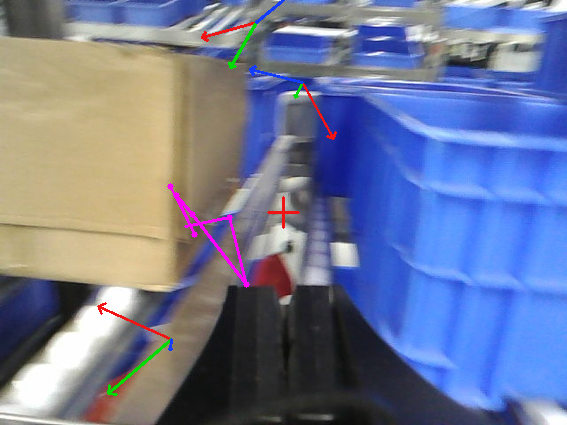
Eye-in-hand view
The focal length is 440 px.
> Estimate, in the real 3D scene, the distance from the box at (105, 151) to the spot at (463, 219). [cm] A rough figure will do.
25 centimeters or so.
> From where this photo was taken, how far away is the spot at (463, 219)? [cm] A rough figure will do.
Depth: 25 centimeters.
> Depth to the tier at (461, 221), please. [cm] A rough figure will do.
Roughly 25 centimeters from the viewpoint.
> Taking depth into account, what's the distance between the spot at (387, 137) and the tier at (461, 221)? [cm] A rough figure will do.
Roughly 11 centimeters.
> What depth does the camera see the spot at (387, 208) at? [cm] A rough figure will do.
I'd estimate 31 centimeters.
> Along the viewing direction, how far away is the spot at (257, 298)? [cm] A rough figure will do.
The depth is 10 centimeters.
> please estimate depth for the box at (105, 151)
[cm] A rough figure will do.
Roughly 33 centimeters.
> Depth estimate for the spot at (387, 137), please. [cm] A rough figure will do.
The depth is 33 centimeters.
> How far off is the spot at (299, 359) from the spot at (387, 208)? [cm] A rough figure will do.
~24 centimeters
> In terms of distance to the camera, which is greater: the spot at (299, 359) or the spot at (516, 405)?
The spot at (516, 405) is the farther one.
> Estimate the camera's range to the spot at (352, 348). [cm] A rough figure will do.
It's about 8 centimeters away.
